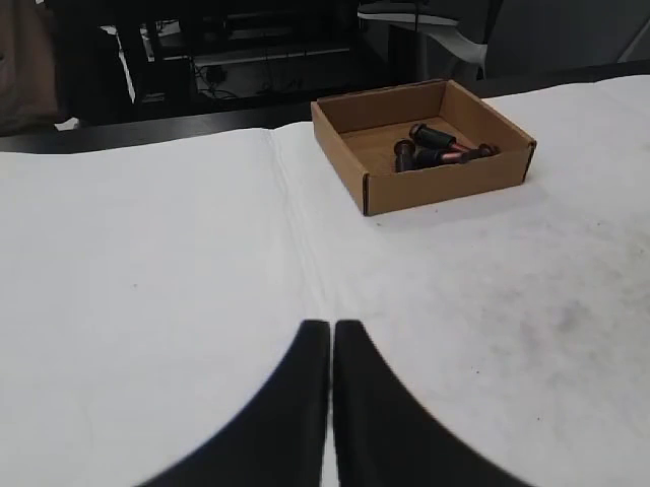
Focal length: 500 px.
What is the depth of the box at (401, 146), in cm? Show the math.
Actual span ≈ 16.7 cm
Edges: (329, 160), (517, 126)
Span in pixels = sqrt((517 - 329)^2 + (160 - 126)^2) = 191 px
Depth = focal length * actual span / span in pixels = 500 * 16.7 / 191 = 43.7 cm
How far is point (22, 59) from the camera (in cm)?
115.6
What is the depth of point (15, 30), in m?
1.121
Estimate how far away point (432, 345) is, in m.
0.300
